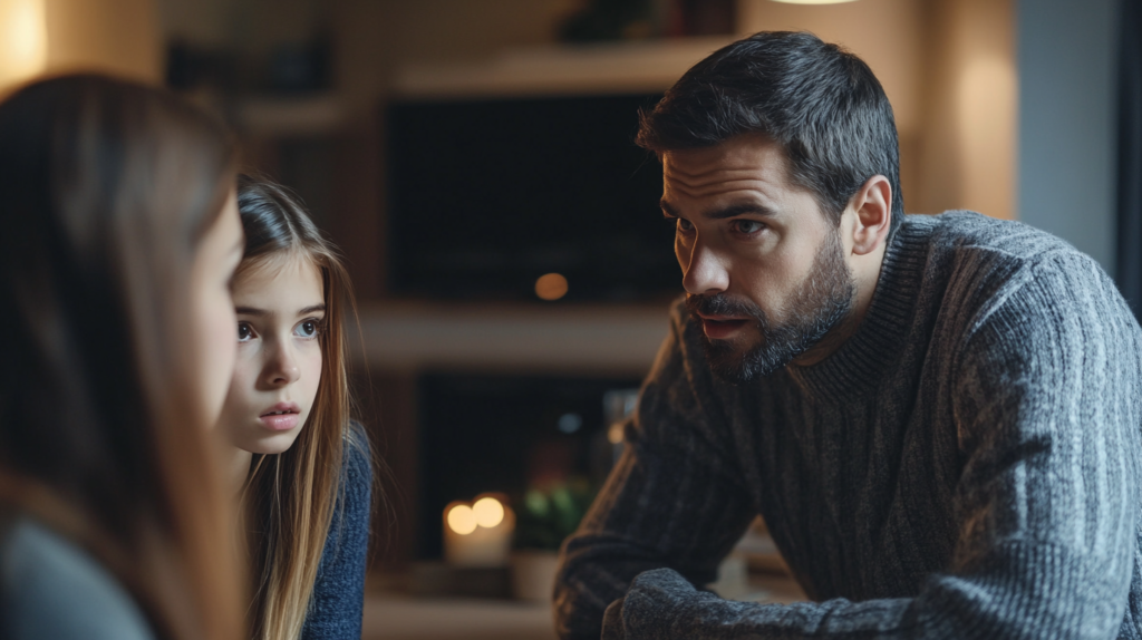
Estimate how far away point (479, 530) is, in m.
1.50
